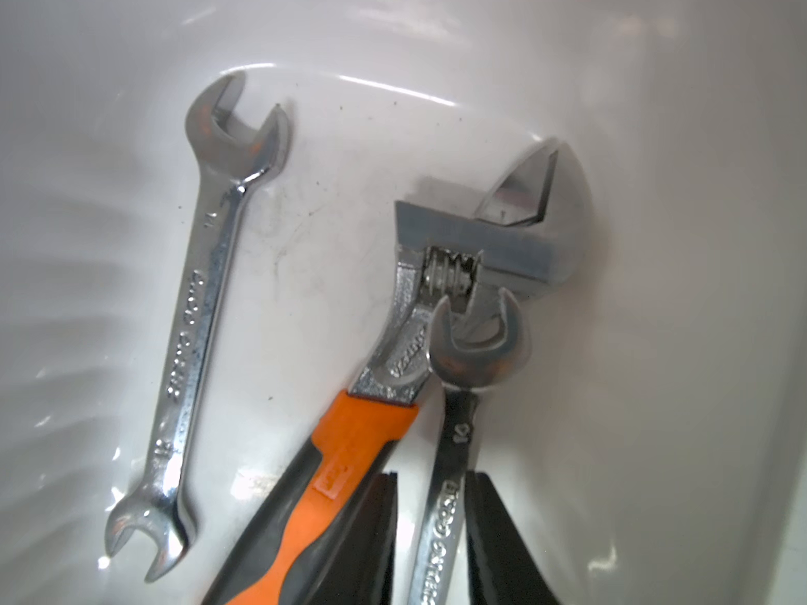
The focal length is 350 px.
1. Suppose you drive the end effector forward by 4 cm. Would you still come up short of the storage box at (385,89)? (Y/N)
Y.
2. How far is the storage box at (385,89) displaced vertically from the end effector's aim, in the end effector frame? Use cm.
9.3 up
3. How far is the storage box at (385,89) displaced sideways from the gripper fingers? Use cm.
1.3 to the left
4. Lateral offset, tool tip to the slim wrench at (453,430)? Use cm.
0.8 to the right
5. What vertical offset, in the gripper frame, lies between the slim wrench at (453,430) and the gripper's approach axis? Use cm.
0.5 up
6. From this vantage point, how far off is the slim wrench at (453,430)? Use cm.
10.7
